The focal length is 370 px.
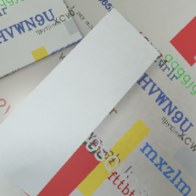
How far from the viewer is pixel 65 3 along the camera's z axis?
0.905ft

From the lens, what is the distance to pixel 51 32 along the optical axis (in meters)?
0.263

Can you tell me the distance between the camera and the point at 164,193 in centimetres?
28.2

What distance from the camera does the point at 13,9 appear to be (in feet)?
0.849
